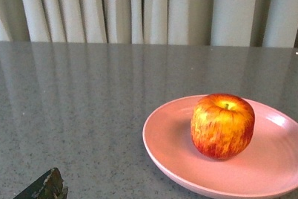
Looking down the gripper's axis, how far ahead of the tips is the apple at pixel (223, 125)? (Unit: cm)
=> Approximately 17.7 centimetres.
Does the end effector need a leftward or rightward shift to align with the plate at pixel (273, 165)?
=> Right.
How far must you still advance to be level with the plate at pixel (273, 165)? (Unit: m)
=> Approximately 0.177 metres.
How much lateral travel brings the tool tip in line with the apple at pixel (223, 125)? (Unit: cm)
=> Right by 6.2 centimetres.
